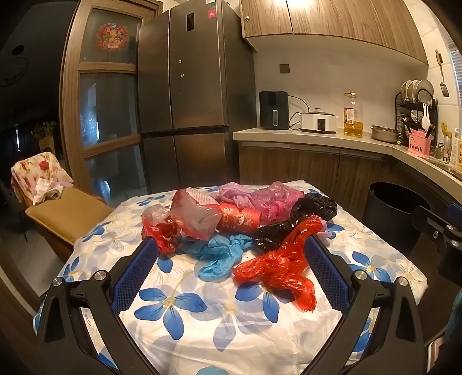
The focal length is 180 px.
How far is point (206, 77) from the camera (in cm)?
85.2
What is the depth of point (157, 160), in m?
1.22
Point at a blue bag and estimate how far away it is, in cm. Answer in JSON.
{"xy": [219, 254], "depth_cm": 28.6}
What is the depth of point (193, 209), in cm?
26.8
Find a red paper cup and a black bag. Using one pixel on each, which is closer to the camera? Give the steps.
Red paper cup: pixel (240, 221), depth ≈ 33.4 cm
Black bag: pixel (315, 206), depth ≈ 37.5 cm
Compare the depths: 33.4 < 37.5
Answer: red paper cup
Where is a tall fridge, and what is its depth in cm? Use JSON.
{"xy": [193, 75], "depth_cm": 86.9}
